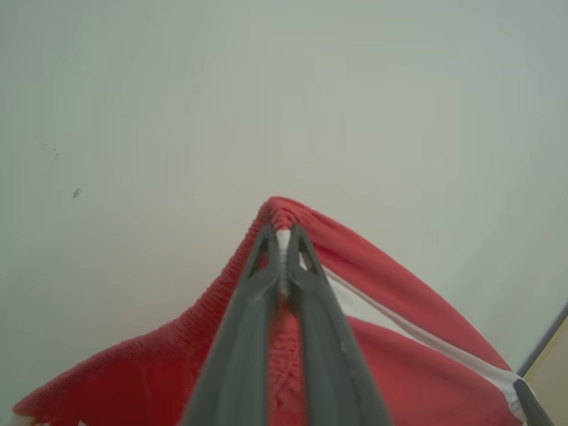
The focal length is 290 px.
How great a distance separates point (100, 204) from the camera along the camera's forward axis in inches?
10.04

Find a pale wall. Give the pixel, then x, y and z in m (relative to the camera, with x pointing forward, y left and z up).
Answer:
(128, 119), at (0.264, 0.147, 0.089)

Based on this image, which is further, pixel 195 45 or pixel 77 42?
pixel 195 45

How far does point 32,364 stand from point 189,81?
0.326 meters

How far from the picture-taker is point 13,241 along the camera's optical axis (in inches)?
8.82

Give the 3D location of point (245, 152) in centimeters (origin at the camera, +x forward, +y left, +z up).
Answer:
(34.3, 4.5, 7.2)

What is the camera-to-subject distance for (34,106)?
212 mm

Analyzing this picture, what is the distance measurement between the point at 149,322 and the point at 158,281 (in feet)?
0.153

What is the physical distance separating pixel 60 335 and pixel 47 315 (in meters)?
0.026

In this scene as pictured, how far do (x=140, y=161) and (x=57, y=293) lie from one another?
0.148m

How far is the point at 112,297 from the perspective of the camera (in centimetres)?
28.0

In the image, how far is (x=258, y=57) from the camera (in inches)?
12.40

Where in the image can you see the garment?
(394,366)

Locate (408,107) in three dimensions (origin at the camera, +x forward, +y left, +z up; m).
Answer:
(0.413, -0.175, 0.149)

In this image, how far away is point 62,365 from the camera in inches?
10.60

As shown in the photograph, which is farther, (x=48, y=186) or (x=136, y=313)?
(x=136, y=313)

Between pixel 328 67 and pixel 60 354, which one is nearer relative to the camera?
pixel 60 354

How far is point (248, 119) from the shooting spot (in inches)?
13.09

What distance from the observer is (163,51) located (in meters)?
0.280
